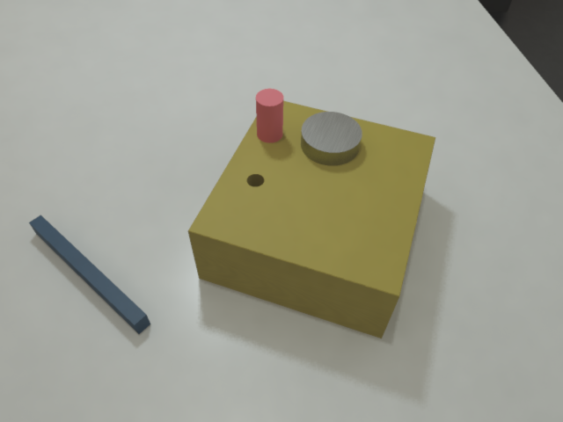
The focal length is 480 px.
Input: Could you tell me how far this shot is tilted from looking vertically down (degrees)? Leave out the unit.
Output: 39
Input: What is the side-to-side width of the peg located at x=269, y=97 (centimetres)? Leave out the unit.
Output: 2.3
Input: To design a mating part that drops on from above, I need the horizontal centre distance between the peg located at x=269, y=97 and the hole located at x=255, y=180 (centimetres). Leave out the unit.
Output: 5.7
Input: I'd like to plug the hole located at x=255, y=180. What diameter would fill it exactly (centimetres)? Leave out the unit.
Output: 1.4
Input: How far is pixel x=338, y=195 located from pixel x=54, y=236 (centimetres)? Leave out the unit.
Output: 24.9
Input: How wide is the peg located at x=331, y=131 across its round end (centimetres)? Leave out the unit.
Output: 5.2
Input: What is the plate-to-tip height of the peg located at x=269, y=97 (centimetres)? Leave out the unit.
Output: 4.1
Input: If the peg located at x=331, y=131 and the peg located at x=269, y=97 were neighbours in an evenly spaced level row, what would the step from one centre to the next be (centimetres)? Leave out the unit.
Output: 5.4
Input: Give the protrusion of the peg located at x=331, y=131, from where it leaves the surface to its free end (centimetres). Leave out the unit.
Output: 1.5
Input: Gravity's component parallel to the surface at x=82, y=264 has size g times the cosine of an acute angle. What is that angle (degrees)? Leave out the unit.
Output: 90
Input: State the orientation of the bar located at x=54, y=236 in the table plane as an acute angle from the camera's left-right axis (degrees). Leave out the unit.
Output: 41
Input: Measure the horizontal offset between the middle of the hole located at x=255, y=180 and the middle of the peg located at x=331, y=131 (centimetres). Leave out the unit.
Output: 7.7
